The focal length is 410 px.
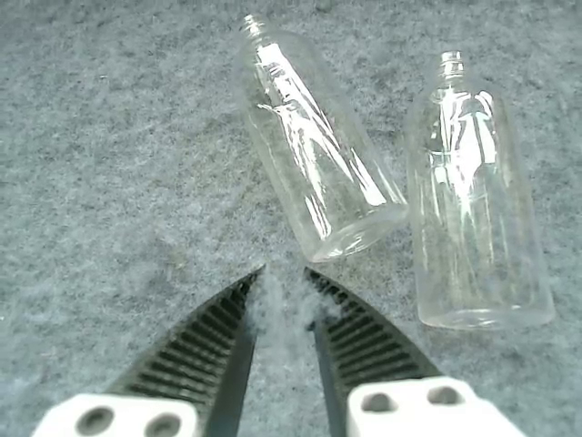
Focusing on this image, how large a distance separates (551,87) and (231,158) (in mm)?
157

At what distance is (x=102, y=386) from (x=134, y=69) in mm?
149

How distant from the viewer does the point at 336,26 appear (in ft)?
0.707

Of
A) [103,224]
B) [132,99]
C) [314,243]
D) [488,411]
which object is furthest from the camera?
[132,99]

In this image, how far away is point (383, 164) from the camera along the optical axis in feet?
0.594

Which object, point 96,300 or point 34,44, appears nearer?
point 96,300

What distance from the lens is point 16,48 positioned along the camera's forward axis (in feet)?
0.714

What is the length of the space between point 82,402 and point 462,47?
218mm

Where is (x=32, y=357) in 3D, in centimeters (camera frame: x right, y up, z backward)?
(-10.0, -5.4, -15.9)

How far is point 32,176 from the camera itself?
189 mm

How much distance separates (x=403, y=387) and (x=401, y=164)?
0.121m

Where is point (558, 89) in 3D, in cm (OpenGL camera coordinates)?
(12.8, 6.1, -19.7)

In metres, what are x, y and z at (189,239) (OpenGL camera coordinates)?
(-0.043, -0.009, -0.174)

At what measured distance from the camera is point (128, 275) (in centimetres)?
17.0

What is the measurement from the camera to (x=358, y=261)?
0.169m

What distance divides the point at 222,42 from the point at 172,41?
2.6cm

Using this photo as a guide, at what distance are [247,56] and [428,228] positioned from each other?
116 millimetres

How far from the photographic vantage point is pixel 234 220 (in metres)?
0.177

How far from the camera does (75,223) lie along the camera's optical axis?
179 mm

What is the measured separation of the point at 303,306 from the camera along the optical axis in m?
0.160

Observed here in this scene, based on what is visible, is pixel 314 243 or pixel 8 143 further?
pixel 8 143

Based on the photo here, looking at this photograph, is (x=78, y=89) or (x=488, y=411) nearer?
(x=488, y=411)

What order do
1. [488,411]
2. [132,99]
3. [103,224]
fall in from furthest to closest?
[132,99] → [103,224] → [488,411]
